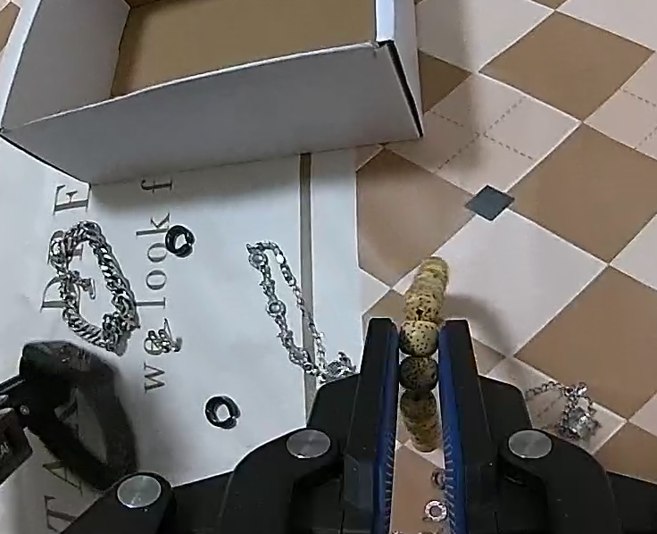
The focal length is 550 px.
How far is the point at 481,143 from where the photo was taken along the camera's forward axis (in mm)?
212

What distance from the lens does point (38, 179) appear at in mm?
287

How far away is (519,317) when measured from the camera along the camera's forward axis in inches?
7.60

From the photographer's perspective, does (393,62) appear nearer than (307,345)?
Yes

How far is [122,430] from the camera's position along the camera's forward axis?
231 mm

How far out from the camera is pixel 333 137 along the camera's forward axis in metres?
0.219

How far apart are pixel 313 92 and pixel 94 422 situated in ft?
0.558

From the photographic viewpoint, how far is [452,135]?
8.51 inches

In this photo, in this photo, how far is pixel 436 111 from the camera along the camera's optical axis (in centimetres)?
22.1

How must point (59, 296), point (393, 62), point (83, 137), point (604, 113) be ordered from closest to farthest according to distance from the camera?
point (393, 62) → point (604, 113) → point (83, 137) → point (59, 296)

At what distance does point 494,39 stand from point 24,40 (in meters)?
0.220

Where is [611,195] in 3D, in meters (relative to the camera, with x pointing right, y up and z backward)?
(0.108, 0.026, -0.190)

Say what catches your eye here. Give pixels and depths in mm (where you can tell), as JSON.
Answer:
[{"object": "open white cardboard box", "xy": [242, 35], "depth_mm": 261}, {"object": "wooden bead bracelet", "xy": [425, 303]}]

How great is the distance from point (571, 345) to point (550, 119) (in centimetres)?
9.1

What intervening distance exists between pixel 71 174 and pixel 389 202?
0.538 feet

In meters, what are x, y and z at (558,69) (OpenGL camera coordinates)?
(0.096, 0.083, -0.207)

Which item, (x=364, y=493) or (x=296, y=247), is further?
(x=296, y=247)

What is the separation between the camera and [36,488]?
24.4 cm
